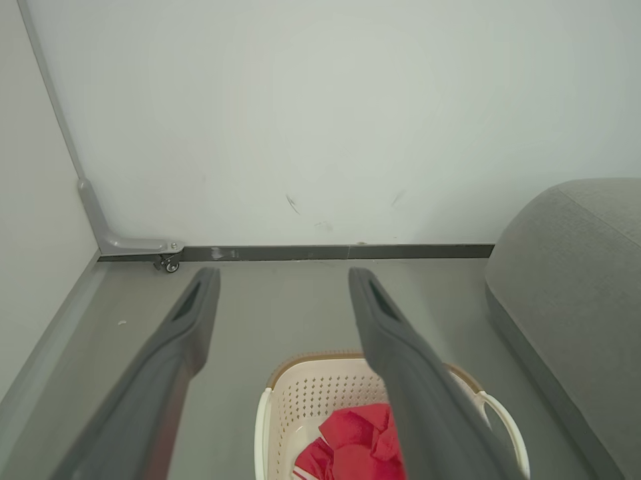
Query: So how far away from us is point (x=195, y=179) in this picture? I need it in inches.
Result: Roughly 30.2 inches.
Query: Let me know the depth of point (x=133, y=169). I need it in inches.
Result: The camera is 28.8 inches from point (x=133, y=169).
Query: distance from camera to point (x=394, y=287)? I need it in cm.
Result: I'd estimate 86.1 centimetres.
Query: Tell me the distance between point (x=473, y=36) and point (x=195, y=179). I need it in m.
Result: 0.664 metres or so.
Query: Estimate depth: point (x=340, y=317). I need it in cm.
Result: Approximately 76.9 centimetres.
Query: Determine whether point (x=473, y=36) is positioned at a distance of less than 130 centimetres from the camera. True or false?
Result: true
